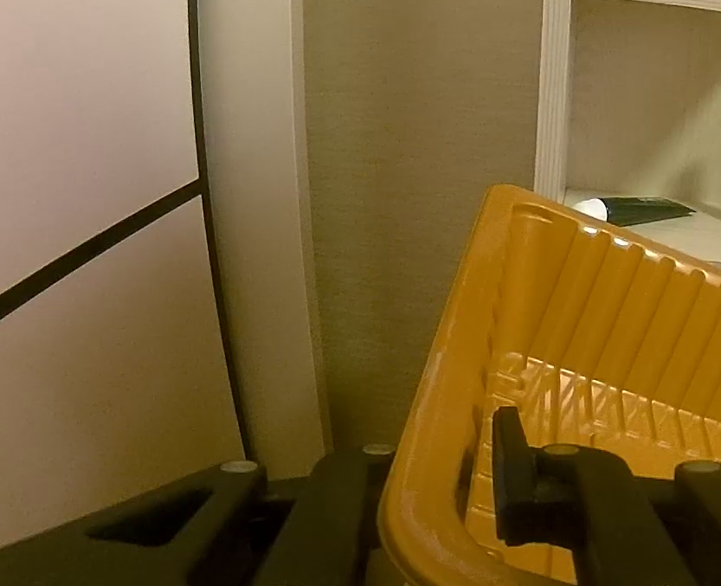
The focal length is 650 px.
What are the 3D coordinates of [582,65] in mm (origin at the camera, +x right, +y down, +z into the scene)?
(125, -132, 341)

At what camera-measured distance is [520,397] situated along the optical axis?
0.25 meters

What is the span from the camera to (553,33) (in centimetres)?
25.6

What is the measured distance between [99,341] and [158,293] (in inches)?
2.25

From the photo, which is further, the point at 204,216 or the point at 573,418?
the point at 204,216

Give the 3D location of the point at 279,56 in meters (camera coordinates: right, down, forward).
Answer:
(-0.051, -0.137, 0.361)

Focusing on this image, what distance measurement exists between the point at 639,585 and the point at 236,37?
0.37 meters

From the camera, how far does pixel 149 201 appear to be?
354mm

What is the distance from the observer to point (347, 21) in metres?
0.38

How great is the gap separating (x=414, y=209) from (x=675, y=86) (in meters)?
0.19

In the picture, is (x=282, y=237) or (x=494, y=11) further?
(x=282, y=237)

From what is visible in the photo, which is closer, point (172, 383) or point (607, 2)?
point (607, 2)

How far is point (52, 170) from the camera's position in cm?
27.9

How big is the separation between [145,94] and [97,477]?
0.687 ft

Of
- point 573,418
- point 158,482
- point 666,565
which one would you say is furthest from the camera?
point 158,482

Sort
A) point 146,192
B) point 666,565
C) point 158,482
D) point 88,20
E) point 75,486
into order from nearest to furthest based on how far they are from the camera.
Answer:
point 666,565 → point 88,20 → point 75,486 → point 146,192 → point 158,482

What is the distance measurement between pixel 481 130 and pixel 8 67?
0.899ft

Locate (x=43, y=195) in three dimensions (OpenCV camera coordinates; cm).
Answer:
(-15.1, -4.3, 27.7)

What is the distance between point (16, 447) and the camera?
0.27 m

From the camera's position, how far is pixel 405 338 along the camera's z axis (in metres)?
0.48

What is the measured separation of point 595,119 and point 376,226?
16.2 cm

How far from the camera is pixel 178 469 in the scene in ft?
1.33

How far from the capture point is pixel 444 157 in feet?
1.32
